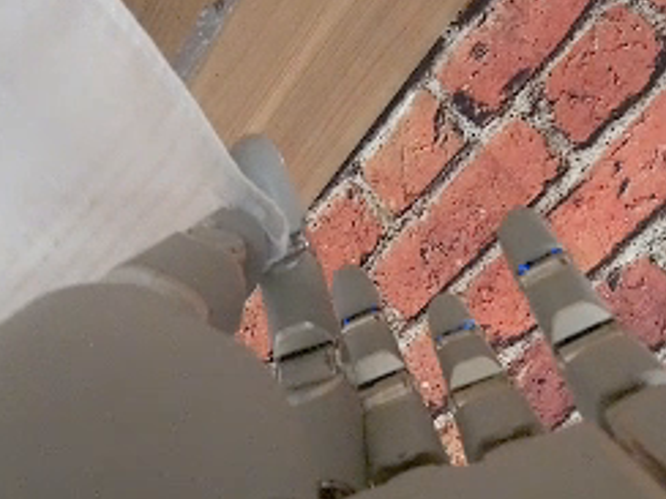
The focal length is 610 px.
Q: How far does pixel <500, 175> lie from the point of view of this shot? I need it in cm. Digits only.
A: 50.1
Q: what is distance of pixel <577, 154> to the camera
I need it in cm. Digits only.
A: 47.8
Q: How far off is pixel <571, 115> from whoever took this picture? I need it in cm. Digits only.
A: 47.9
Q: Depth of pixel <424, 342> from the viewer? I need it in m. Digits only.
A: 0.531
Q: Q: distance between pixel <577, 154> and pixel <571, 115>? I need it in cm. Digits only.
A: 2.7
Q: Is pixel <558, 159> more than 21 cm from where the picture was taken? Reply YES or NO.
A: YES
